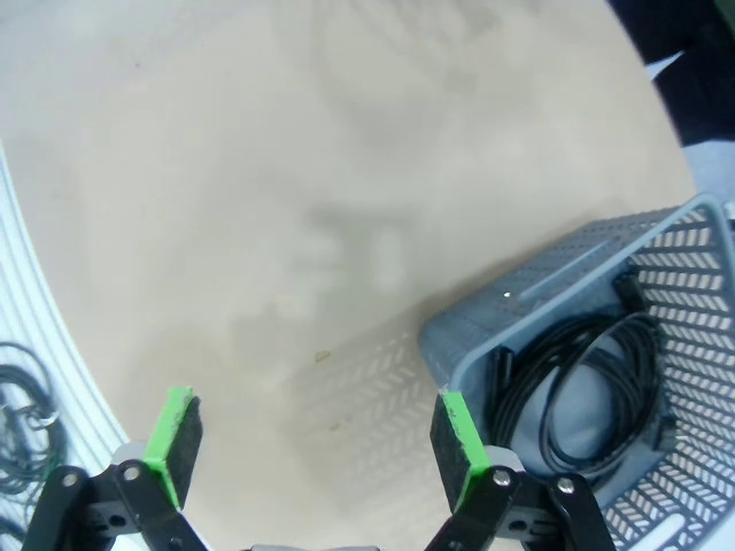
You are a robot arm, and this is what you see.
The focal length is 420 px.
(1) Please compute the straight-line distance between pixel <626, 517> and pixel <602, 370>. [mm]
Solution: Approx. 173 mm.
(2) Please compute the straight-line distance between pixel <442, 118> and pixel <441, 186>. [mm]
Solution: Approx. 54 mm.
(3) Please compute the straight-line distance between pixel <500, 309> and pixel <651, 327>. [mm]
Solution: Approx. 189 mm.
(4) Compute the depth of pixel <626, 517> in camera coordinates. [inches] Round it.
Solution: Approx. 12 in.
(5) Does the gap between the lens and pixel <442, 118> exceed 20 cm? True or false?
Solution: True.
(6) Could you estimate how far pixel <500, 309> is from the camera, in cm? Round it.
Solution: Approx. 23 cm.
